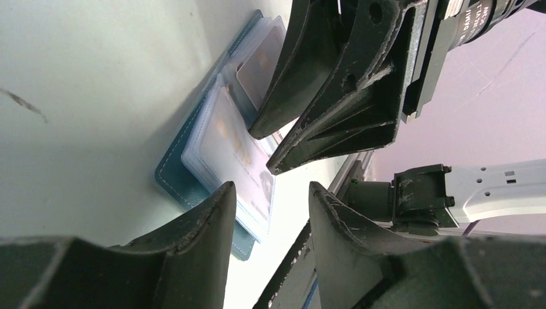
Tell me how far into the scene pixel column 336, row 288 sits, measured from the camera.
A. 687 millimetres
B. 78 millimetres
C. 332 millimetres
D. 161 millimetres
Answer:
B. 78 millimetres
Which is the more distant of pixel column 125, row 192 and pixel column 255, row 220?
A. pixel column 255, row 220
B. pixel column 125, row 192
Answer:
A. pixel column 255, row 220
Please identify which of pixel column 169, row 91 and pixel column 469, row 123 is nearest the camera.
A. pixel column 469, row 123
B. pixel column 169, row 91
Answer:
B. pixel column 169, row 91
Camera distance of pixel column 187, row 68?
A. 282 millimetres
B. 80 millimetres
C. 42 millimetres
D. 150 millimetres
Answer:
D. 150 millimetres
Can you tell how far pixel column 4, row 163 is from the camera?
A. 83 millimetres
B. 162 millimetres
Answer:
A. 83 millimetres
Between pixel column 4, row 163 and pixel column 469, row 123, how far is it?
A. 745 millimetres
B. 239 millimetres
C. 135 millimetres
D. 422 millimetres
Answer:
A. 745 millimetres
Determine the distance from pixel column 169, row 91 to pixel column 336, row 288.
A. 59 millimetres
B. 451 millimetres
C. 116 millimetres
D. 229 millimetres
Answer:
C. 116 millimetres
